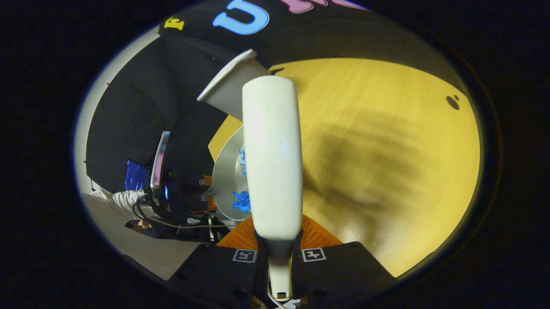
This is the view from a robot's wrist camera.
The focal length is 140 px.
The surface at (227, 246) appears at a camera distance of 0.071 m.
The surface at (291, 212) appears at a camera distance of 0.083 m.
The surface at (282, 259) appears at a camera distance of 0.088 m.
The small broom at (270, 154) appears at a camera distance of 0.080 m.
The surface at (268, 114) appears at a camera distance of 0.078 m.
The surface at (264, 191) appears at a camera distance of 0.082 m.
